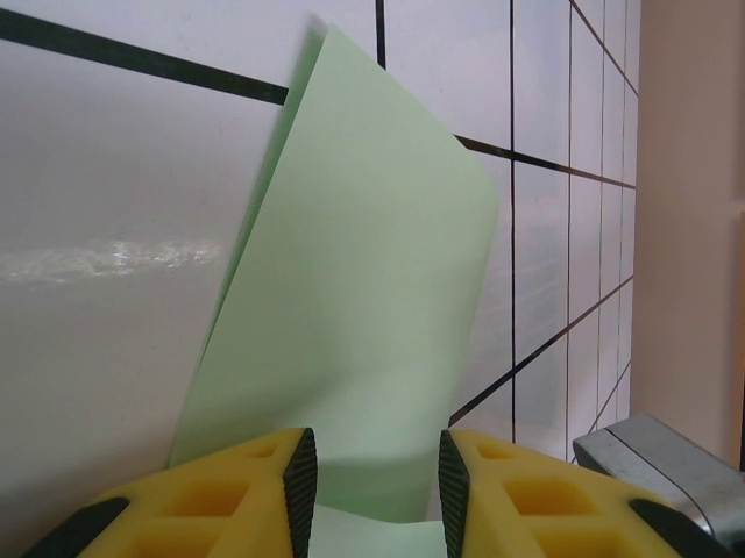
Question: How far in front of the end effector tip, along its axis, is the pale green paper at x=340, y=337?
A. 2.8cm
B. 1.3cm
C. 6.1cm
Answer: A. 2.8cm

